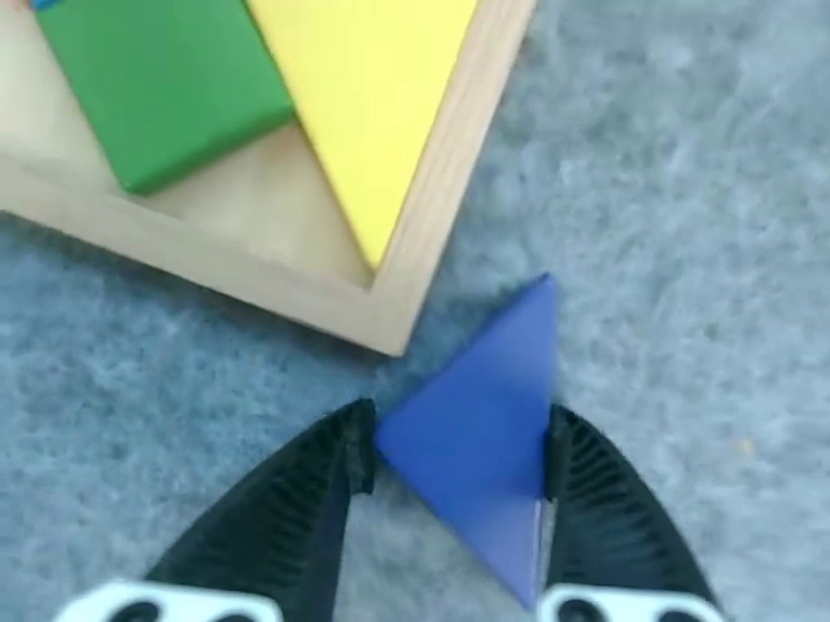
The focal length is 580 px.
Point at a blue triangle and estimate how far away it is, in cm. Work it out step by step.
Position in the image: (464, 441)
Edge pixels: (378, 430), (543, 441)
Size in the image = √((543 − 378)² + (441 − 430)²) = 165 px
True size ≈ 3.1 cm
Distance from the camera = focal length × true size ÷ size in the image = 580 × 3.1 ÷ 165 = 10.9 cm
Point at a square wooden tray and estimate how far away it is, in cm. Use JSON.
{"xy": [254, 230], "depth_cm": 11.5}
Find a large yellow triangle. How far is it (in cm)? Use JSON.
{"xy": [367, 65], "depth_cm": 10.5}
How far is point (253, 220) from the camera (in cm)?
11.5
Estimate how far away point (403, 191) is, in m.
0.108
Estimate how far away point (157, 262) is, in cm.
11.1
